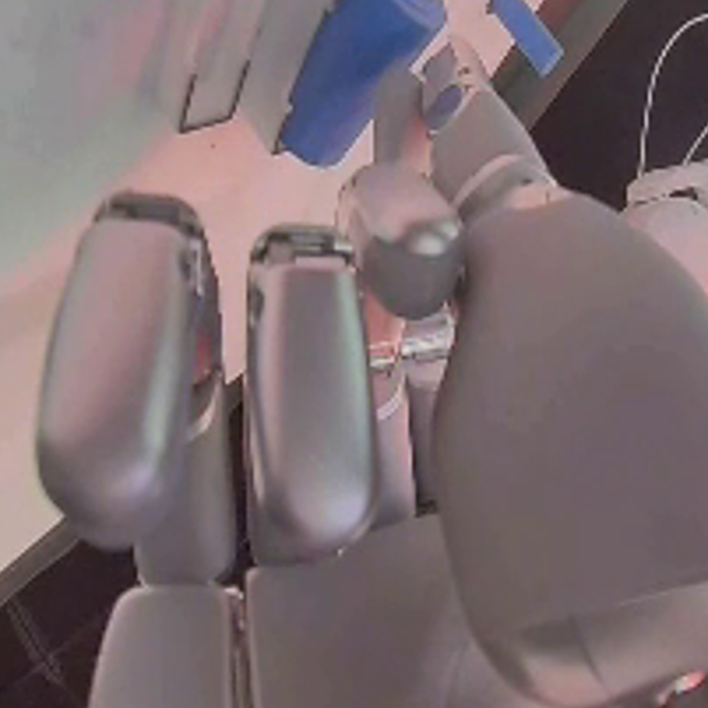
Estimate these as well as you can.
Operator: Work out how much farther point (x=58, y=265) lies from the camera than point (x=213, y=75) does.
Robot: It's 2.8 cm deeper.
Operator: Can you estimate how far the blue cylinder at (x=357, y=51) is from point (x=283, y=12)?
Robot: I get 2.3 cm.
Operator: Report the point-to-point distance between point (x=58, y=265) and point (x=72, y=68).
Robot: Close to 6.1 cm.
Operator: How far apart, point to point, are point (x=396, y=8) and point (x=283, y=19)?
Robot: That's roughly 3.0 cm.
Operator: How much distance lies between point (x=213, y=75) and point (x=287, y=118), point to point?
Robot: Straight line: 3.4 cm.
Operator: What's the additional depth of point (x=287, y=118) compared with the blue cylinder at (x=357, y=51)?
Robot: Depth difference is 2.1 cm.
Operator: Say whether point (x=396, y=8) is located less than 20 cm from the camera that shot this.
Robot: Yes.
